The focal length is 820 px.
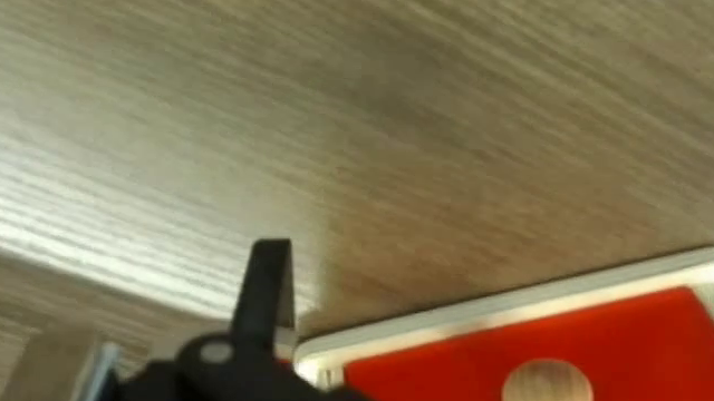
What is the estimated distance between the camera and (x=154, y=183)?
0.248m

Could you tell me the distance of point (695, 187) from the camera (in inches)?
10.10

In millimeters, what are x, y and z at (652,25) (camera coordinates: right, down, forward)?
(83, -49, 225)

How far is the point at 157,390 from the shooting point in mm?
115

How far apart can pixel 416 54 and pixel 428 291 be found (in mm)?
87

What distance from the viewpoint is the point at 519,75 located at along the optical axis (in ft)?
0.763

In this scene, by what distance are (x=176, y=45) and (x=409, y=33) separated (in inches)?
2.52

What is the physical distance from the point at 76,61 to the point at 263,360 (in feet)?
0.466

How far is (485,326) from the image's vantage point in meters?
0.265

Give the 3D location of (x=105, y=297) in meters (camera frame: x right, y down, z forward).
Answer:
(-0.082, 0.032, 0.272)

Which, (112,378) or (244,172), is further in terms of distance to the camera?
(244,172)

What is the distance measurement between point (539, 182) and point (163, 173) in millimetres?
115

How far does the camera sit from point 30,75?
0.747ft

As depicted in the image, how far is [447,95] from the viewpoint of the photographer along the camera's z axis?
23.5cm

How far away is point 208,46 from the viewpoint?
225 mm

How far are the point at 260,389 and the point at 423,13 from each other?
14.2 centimetres

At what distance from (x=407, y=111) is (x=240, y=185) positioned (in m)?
0.056

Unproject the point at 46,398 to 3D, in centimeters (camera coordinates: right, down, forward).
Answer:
(-3.8, 2.5, 10.4)

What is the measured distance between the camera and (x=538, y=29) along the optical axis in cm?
22.5

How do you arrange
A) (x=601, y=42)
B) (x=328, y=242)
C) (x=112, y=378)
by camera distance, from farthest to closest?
(x=328, y=242), (x=601, y=42), (x=112, y=378)

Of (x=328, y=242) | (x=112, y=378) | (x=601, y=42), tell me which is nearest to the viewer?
(x=112, y=378)

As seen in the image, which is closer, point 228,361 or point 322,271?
point 228,361

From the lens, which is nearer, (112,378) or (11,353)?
(112,378)
